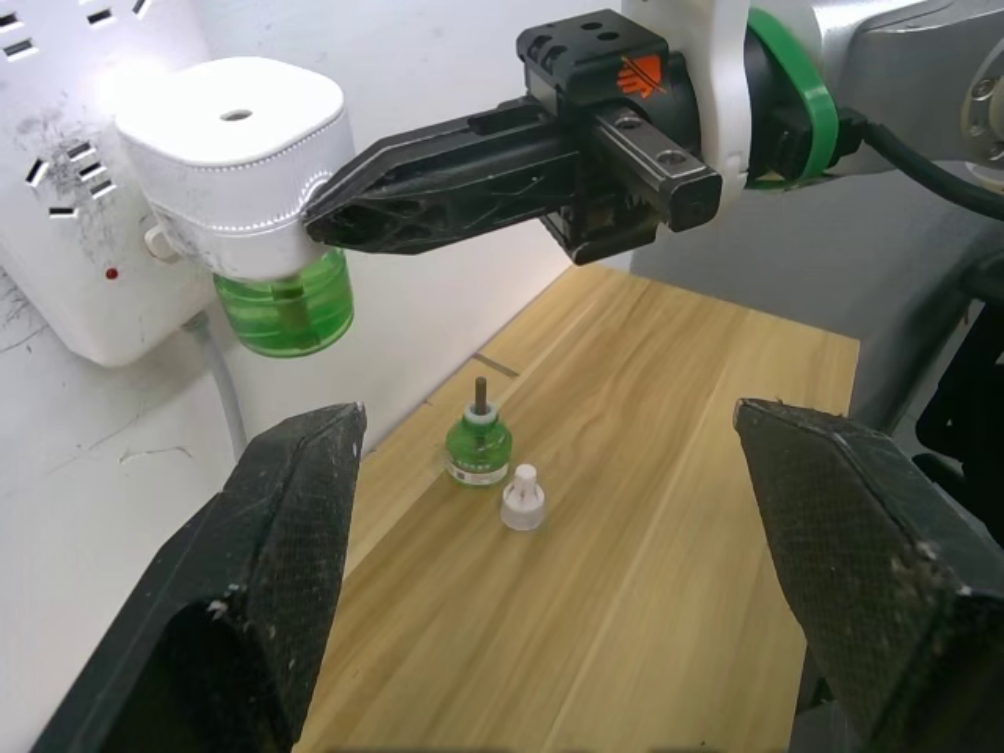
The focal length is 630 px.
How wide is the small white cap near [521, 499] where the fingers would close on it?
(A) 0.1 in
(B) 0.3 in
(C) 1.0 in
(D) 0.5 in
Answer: C
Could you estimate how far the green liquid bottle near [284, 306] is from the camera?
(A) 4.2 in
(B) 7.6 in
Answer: B
